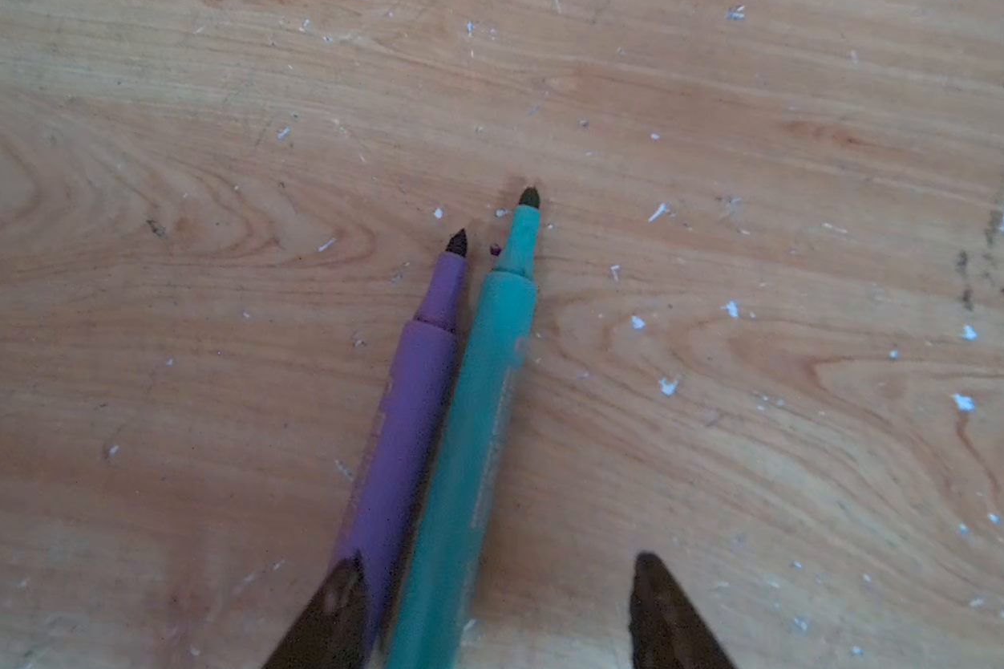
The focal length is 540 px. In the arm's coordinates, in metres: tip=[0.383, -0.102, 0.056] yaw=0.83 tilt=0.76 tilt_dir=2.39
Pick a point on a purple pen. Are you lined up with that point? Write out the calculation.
Purple pen: at (408, 415)
Spot straight below the gripper: (480, 555)
Offset right in the image ≈ -0.018 m
Offset up in the image ≈ 0.030 m
Image right, in the arm's axes = (cos(yaw), sin(yaw)) = (cos(0.83), sin(0.83)) = (0.675, 0.738)
Image up, in the arm's axes = (-sin(yaw), cos(yaw)) = (-0.738, 0.675)
Move = offset right * image right + offset up * image up = -0.018 * (0.675, 0.738) + 0.030 * (-0.738, 0.675) = (-0.034, 0.007) m
Target = tip + move = (0.383, -0.102) + (-0.034, 0.007) = (0.349, -0.095) m
Distance to move = sqrt((-0.034)^2 + 0.007^2) = 0.035 m
Lined up (within 0.02 m)? 0.035 >= 0.02, so no
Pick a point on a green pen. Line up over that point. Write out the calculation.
Green pen: at (467, 448)
Spot straight below the gripper: (480, 555)
Offset right in the image ≈ -0.003 m
Offset up in the image ≈ 0.023 m
Image right, in the arm's axes = (cos(yaw), sin(yaw)) = (cos(0.83), sin(0.83)) = (0.675, 0.738)
Image up, in the arm's axes = (-sin(yaw), cos(yaw)) = (-0.738, 0.675)
Move = offset right * image right + offset up * image up = -0.003 * (0.675, 0.738) + 0.023 * (-0.738, 0.675) = (-0.019, 0.013) m
Target = tip + move = (0.383, -0.102) + (-0.019, 0.013) = (0.364, -0.089) m
Distance to move = sqrt((-0.019)^2 + 0.013^2) = 0.023 m
Already lined up (within 0.02 m)? 0.023 >= 0.02, so no
